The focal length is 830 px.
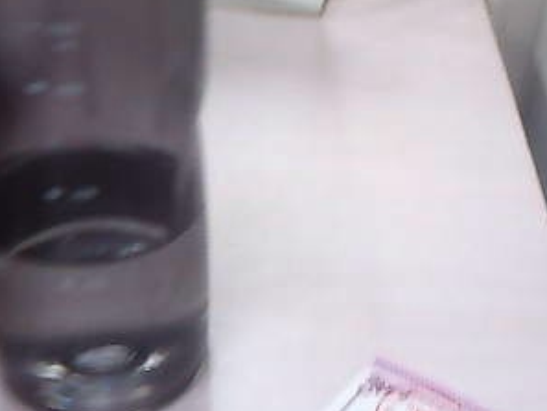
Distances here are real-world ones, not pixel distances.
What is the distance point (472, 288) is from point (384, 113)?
13.3 cm

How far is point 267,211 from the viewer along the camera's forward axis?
35.5cm

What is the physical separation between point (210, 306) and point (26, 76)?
0.442ft

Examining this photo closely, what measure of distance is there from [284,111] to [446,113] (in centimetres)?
8.3

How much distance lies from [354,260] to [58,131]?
6.19 inches

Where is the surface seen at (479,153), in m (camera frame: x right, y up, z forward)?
(0.098, 0.025, 0.397)

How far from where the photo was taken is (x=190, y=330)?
10.32 inches

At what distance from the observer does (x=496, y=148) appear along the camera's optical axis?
40.2 centimetres

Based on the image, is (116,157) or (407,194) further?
(407,194)

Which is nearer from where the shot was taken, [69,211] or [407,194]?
[69,211]

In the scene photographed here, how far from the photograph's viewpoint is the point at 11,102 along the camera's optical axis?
0.20 m

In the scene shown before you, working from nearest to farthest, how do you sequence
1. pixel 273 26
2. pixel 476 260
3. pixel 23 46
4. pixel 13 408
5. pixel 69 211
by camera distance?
pixel 23 46 → pixel 69 211 → pixel 13 408 → pixel 476 260 → pixel 273 26

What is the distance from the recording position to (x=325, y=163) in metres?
0.39

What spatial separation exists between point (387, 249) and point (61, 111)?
0.17 m

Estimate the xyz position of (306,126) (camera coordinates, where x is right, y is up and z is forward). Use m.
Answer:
(0.016, 0.039, 0.411)

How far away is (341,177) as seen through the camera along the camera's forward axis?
37.6 centimetres

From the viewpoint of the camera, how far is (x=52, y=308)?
0.23 m

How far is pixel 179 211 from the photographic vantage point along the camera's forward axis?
234 mm

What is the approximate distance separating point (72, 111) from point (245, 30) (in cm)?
30.8

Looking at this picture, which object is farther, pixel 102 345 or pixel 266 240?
pixel 266 240

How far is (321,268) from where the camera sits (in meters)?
0.33

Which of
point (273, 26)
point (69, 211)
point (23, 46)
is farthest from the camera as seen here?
point (273, 26)

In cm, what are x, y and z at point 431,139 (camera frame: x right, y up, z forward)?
(7.7, 3.2, 40.6)
